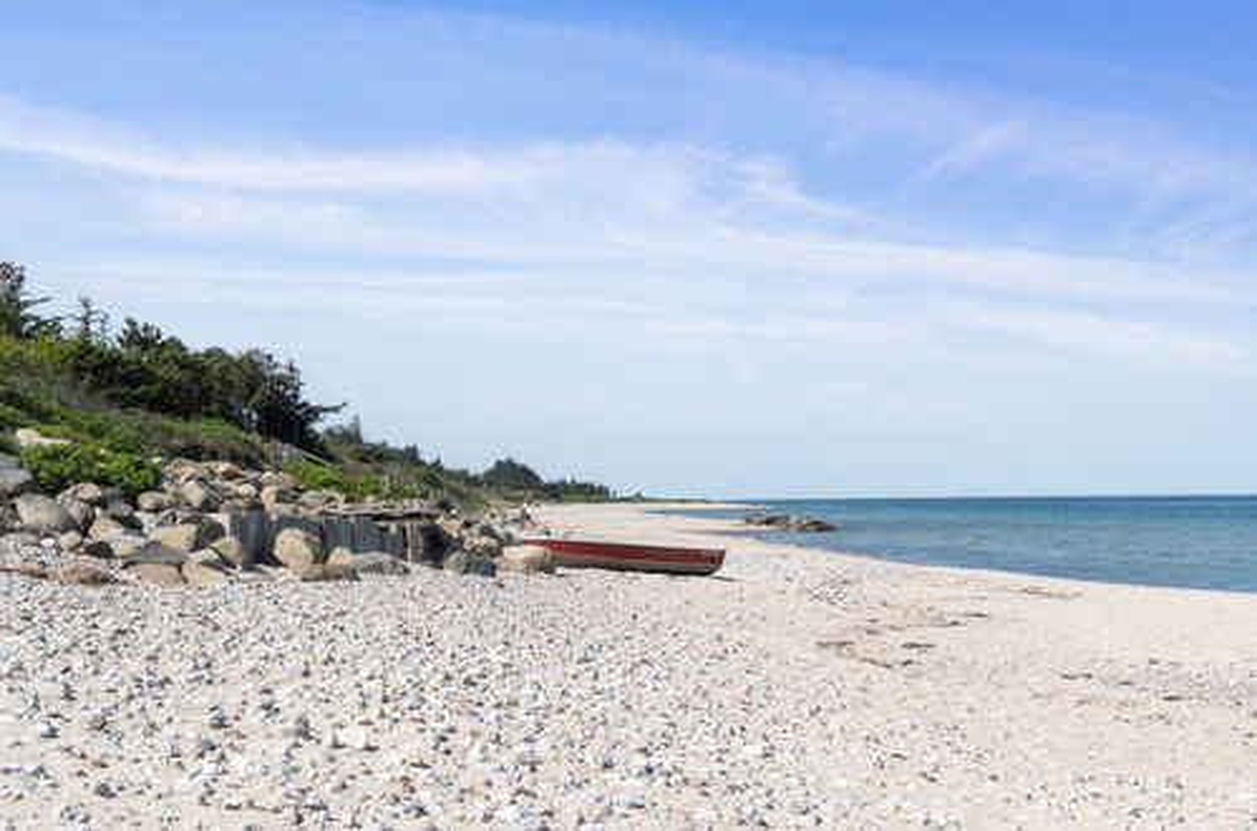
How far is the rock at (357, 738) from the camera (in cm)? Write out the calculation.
Endpoints: (335, 738), (371, 738)
True size ≈ 26.2 cm
Size in the image = 371 − 335 = 36 px
Focal length ≈ 1130 px
Distance = focal length × true size / size in the image = 1130 × 26.2 / 36 = 822.4 cm
